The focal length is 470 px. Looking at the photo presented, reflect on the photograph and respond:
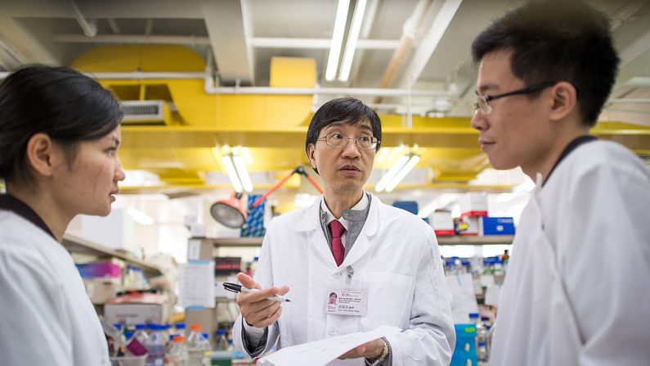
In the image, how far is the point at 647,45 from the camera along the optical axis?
482 cm

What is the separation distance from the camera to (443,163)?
6.75 meters

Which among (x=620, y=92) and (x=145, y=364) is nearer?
(x=145, y=364)

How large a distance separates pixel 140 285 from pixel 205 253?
2.17 m

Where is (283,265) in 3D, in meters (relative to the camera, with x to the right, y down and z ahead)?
(-0.15, 0.30, 1.73)

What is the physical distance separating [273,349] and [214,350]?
185cm

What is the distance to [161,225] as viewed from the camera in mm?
13867

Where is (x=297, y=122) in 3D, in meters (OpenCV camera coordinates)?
(-0.31, -0.66, 5.20)

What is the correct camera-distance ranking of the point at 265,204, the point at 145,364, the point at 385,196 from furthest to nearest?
the point at 385,196 > the point at 265,204 > the point at 145,364

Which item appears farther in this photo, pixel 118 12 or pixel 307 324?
pixel 118 12

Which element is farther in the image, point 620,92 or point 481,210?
point 620,92

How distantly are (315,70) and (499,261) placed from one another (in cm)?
304

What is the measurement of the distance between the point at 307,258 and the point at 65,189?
885mm

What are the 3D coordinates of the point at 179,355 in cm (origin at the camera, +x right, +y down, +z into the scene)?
(-111, 131, 360)

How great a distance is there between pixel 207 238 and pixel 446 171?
4.05 m

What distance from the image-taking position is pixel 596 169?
0.83 metres

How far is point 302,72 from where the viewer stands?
566cm

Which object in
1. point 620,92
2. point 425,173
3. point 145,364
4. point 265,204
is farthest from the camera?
point 425,173

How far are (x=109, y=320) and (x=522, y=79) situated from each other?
13.0 feet

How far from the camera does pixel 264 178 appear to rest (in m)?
7.38

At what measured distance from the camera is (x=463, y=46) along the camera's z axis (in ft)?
15.6

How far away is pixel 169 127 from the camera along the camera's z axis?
494cm

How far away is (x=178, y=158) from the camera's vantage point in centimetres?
625
